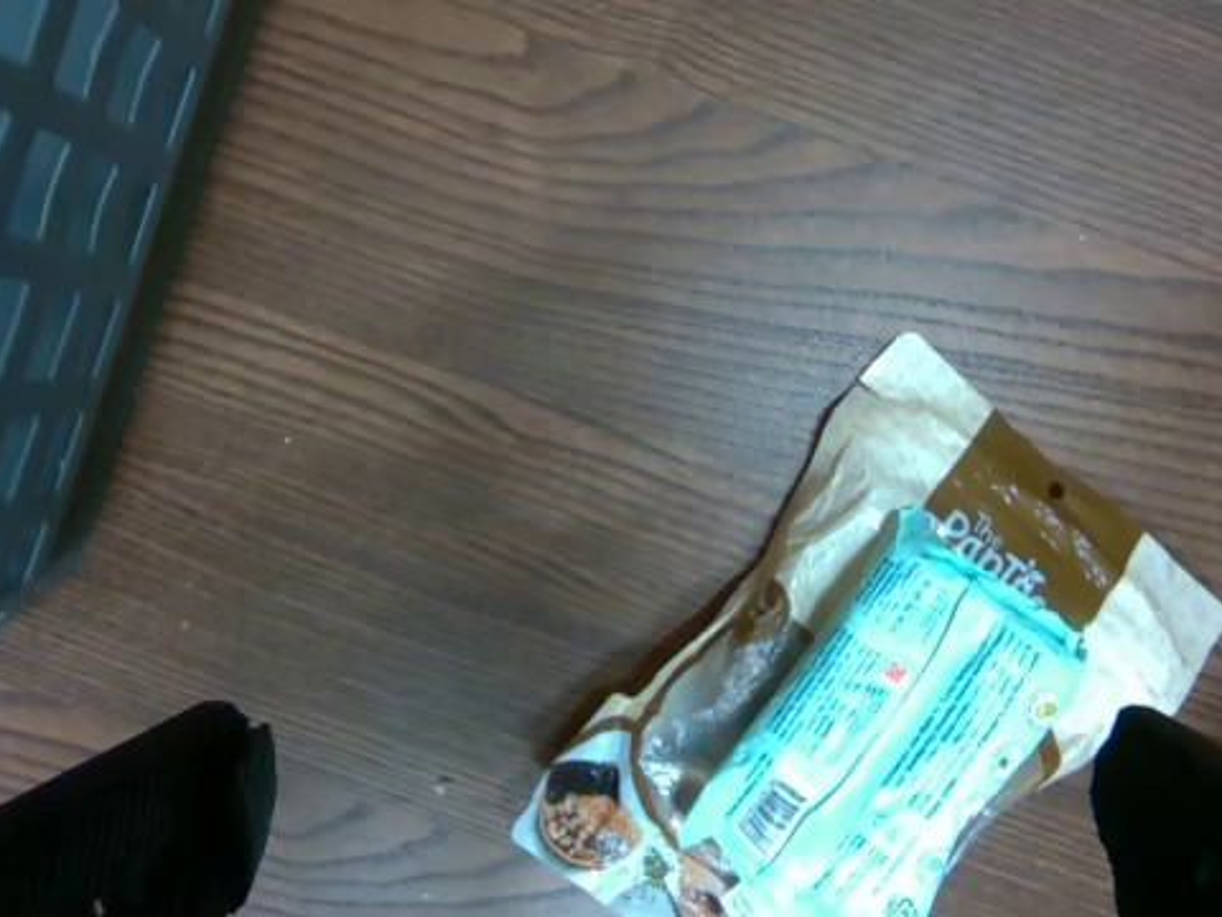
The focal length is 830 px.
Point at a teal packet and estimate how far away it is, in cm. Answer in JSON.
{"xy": [915, 709], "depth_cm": 25.2}
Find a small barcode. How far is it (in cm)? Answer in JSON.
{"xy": [772, 813], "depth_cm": 25.6}
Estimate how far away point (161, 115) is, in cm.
23.7
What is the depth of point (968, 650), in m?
0.25
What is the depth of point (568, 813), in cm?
28.3
